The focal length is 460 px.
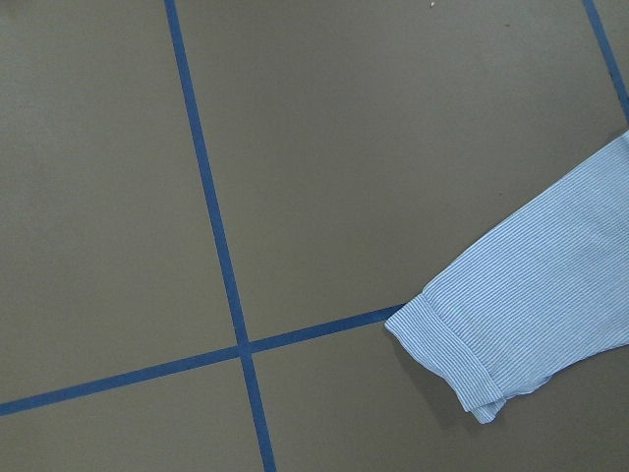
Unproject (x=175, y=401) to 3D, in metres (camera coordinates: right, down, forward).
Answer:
(-0.120, 0.141, 0.394)

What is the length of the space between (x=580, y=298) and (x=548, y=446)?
0.13 metres

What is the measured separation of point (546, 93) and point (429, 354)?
0.27m

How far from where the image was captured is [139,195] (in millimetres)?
421

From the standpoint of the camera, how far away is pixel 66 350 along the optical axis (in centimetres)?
40.0

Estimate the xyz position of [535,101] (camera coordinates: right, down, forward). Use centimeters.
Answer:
(20.9, -13.0, 43.3)

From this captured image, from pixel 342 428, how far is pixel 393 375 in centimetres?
6.3

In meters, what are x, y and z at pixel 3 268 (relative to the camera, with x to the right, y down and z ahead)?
(-0.281, 0.027, 0.411)

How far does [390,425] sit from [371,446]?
0.079ft

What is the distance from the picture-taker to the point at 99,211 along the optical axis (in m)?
0.42

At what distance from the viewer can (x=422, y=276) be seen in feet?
1.34

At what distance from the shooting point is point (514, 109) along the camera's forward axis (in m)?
0.43

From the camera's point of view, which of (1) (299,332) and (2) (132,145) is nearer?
(1) (299,332)

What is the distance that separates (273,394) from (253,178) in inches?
7.63

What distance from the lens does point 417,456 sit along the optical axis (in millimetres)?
388

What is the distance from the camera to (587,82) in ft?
1.43

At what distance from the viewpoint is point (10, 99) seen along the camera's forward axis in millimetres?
436

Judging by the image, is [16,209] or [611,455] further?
[16,209]

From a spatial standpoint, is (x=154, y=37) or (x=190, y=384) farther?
(x=154, y=37)

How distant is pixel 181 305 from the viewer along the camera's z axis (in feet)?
1.33

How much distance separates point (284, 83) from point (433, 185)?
171mm
